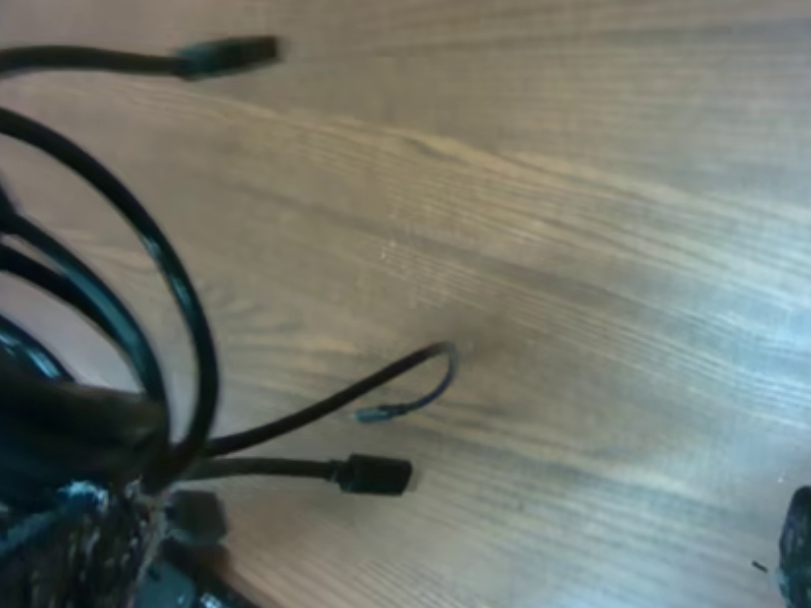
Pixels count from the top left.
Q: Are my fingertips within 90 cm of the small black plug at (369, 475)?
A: Yes.
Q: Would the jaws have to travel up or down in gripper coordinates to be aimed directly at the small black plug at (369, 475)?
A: Down.
